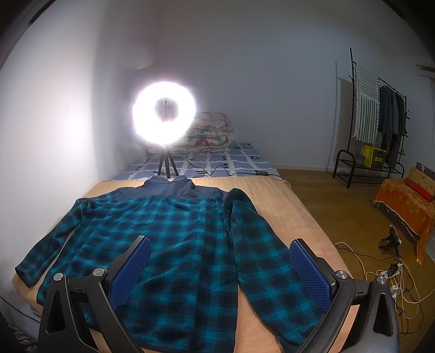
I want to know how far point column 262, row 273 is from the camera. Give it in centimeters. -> 31.7 centimeters
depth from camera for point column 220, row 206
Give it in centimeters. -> 54.8 centimeters
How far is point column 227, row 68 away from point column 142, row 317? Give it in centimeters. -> 193.1 centimeters
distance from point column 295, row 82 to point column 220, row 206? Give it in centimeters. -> 184.6 centimeters
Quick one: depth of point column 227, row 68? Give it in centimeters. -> 142.4 centimeters
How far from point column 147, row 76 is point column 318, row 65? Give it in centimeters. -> 199.2 centimeters
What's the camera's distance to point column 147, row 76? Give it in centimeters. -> 115.8 centimeters
